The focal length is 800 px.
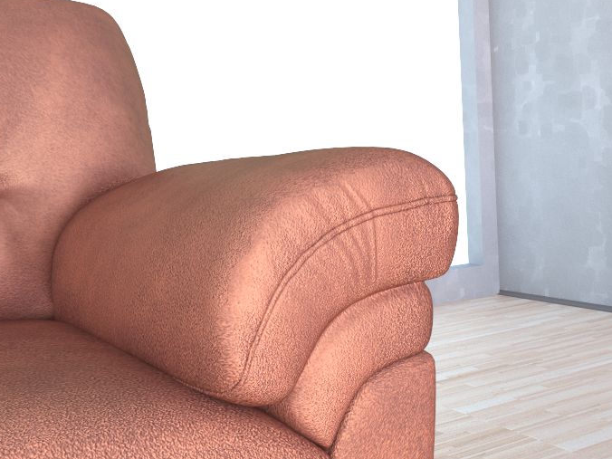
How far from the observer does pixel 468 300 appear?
341 centimetres

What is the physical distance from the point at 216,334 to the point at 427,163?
0.27 m

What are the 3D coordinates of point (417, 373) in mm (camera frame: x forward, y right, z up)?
(786, 110, -141)

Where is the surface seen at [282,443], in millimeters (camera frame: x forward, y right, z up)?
(710, -21, -187)

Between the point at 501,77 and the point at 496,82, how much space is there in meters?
0.04

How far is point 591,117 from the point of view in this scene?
9.80 feet

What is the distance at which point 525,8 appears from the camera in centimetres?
323

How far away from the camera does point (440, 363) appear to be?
2.39 meters

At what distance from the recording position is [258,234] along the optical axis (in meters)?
0.69

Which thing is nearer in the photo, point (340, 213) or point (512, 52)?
point (340, 213)

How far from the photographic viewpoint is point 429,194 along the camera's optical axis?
2.53 feet

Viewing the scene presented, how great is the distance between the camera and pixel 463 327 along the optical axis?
2873 mm

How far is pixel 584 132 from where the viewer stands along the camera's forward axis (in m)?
3.02

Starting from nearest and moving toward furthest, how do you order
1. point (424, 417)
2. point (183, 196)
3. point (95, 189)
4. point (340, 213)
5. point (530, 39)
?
point (340, 213) < point (424, 417) < point (183, 196) < point (95, 189) < point (530, 39)

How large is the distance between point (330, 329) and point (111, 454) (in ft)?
0.72

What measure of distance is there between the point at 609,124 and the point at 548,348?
95 cm

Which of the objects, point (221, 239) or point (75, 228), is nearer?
point (221, 239)

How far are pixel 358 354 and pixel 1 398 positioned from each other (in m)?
0.31

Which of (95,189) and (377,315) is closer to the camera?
(377,315)

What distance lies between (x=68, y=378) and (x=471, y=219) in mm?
2924

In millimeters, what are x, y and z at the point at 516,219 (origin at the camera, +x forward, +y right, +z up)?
(3386, 900, 42)

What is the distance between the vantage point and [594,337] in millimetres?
2593

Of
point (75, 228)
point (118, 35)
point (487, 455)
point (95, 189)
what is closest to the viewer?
point (75, 228)
